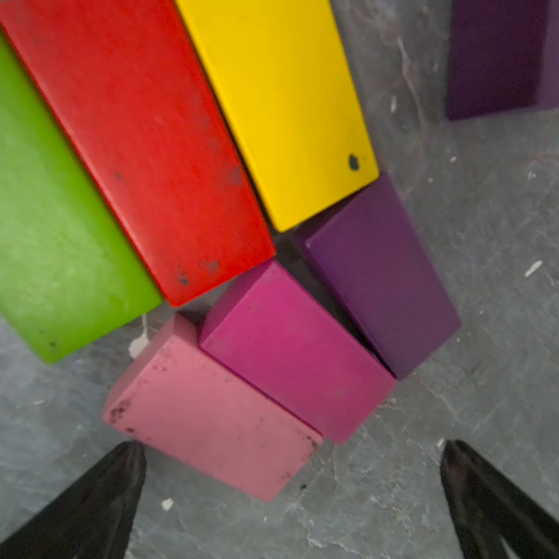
Centering the claw on the pink brick at [213, 425] means moving it 2.3 cm left and 1.3 cm up.
